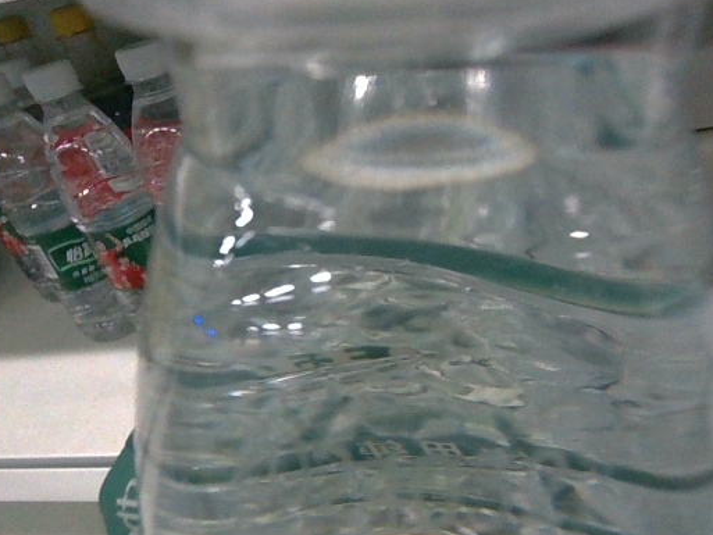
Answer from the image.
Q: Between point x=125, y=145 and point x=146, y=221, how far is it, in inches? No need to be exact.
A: 2 in
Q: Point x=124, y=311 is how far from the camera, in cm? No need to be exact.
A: 48 cm
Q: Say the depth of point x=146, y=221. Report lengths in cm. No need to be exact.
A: 41 cm
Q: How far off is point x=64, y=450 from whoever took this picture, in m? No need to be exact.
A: 0.39 m
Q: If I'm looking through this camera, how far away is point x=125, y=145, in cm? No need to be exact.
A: 39 cm
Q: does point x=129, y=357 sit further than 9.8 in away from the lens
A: yes
